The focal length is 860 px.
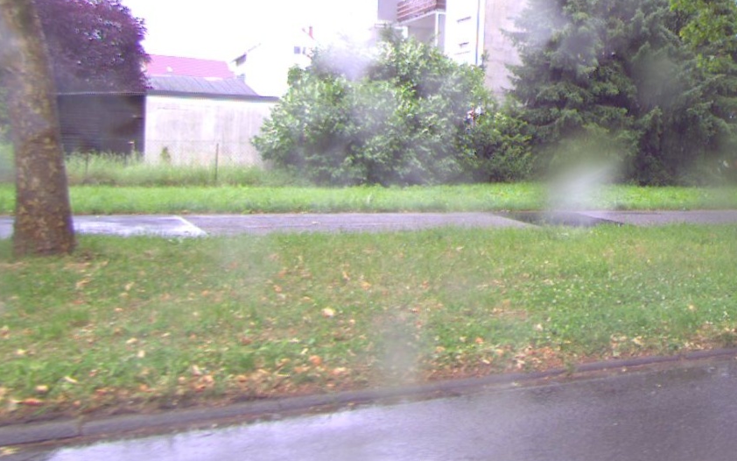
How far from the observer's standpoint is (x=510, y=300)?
7.19 m

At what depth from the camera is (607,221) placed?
12239 millimetres

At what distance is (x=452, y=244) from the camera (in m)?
10.1

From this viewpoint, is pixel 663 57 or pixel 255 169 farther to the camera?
pixel 663 57

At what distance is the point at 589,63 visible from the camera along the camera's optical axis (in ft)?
92.1

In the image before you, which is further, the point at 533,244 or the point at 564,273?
the point at 533,244

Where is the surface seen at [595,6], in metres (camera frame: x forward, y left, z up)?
(29.29, -8.01, 7.60)

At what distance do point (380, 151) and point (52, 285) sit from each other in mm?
17338

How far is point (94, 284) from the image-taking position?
7.47 m

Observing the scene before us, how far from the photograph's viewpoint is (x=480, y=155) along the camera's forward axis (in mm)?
28290

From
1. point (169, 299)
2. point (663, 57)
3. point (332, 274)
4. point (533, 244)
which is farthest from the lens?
point (663, 57)

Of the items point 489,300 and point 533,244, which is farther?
point 533,244

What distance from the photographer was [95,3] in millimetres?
52225

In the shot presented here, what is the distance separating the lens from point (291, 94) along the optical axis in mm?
25268

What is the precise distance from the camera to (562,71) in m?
28.9

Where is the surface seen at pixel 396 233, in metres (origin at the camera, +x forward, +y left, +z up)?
(10.59, -0.37, -0.04)

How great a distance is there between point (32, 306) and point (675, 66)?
25.8 m

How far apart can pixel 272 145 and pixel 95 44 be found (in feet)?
94.3

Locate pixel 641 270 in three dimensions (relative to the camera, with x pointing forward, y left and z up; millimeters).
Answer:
(8540, -2782, -410)

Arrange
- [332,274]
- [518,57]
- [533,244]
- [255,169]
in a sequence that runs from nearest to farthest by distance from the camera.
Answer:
[332,274] < [533,244] < [255,169] < [518,57]

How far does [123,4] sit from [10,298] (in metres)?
50.9

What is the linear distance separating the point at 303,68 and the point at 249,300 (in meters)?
19.6

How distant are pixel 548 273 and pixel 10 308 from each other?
4524 millimetres
